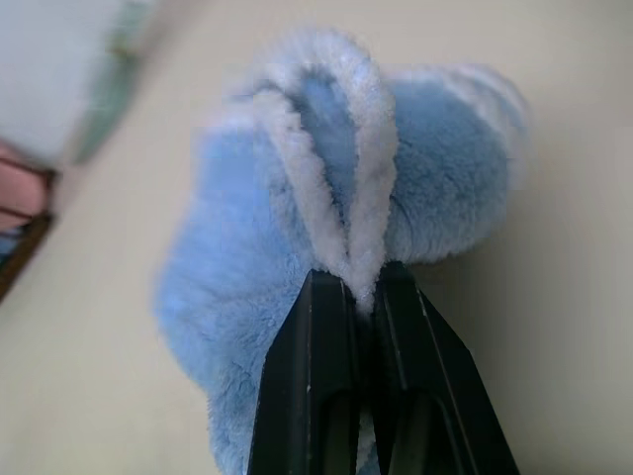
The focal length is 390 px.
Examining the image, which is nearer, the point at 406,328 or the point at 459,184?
the point at 406,328

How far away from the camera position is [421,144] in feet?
0.315

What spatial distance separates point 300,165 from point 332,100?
2.1 cm

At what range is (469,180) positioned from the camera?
9.4 cm

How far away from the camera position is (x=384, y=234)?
79mm

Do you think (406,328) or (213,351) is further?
(213,351)

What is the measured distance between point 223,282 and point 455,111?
0.254ft

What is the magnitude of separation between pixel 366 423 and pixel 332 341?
0.020m

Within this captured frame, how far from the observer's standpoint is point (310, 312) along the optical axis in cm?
7.0

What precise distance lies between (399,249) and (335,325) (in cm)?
2.8

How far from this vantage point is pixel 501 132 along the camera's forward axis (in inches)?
4.02

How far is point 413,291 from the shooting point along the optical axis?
2.88 inches

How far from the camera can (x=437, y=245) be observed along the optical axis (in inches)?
3.66

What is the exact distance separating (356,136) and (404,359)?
0.046 meters

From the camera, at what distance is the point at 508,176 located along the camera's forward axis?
100 mm

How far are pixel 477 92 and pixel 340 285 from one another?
70 millimetres

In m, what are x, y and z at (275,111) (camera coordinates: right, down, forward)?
(-0.008, -0.030, 0.093)

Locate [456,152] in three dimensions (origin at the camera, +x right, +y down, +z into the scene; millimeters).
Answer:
(36, -21, 96)

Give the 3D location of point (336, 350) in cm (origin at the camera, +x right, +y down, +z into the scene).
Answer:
(0.4, 1.9, 6.4)

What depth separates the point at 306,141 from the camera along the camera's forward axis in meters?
0.087
